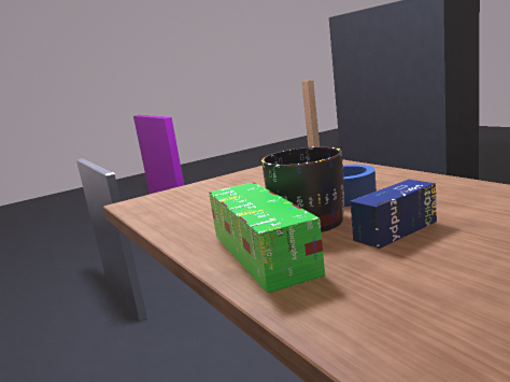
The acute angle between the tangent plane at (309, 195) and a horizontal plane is 88 degrees.
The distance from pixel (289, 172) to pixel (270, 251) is 170 mm.
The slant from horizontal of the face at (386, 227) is 90 degrees.
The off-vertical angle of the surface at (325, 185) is 2 degrees.
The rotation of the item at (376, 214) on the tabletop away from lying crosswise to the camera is 34 degrees.
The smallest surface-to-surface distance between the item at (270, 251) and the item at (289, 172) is 7 mm.
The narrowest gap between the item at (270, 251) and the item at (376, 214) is 81 mm.
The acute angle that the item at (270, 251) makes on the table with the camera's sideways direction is 70 degrees.
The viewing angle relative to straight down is 75 degrees.
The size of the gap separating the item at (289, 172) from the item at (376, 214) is 51 mm.
